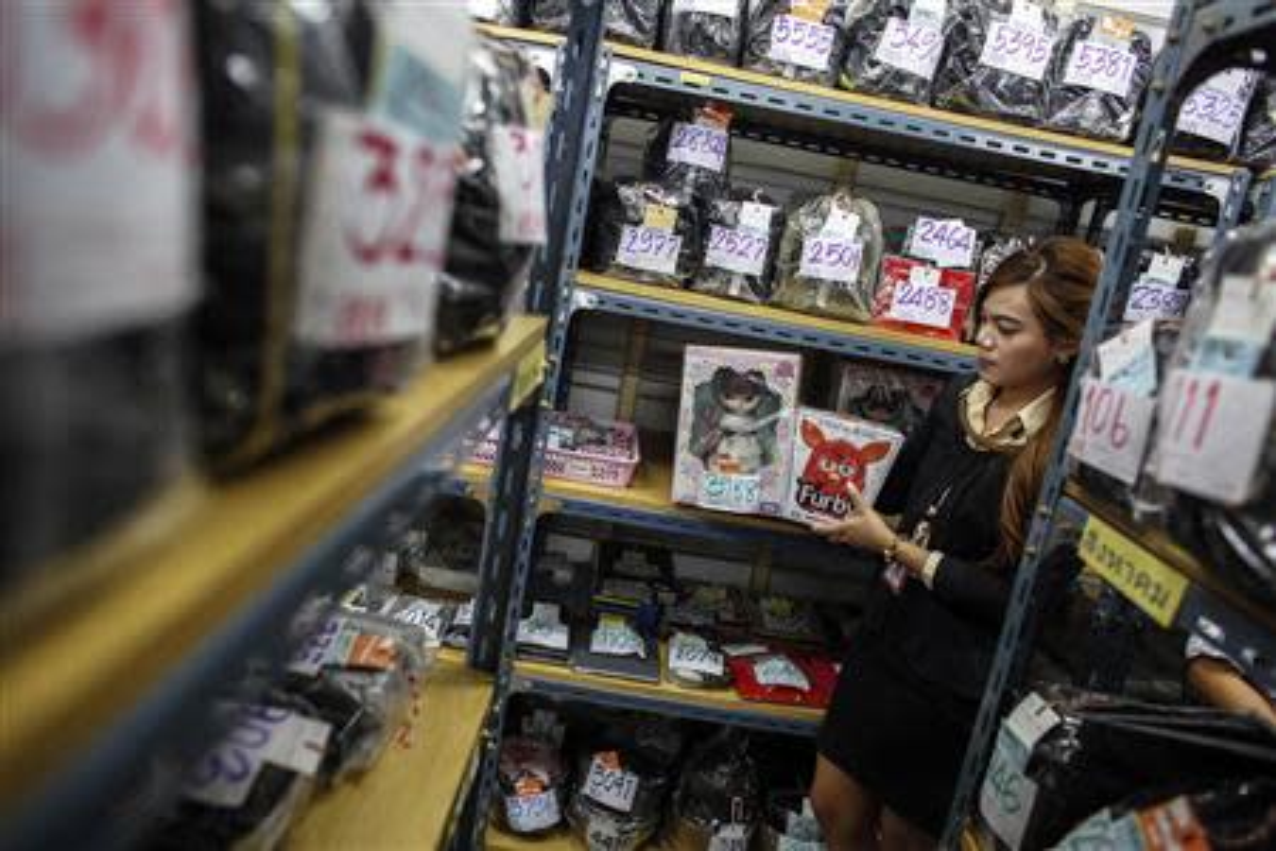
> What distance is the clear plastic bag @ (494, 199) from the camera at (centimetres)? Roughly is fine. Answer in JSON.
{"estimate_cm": 106}
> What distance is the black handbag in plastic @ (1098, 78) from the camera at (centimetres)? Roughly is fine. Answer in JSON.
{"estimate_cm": 210}
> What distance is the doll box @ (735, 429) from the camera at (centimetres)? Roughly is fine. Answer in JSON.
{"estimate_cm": 213}
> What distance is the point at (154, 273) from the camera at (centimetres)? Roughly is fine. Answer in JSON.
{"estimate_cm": 61}
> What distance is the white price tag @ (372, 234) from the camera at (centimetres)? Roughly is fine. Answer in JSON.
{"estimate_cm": 77}
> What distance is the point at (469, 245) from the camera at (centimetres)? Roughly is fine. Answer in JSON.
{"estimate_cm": 106}
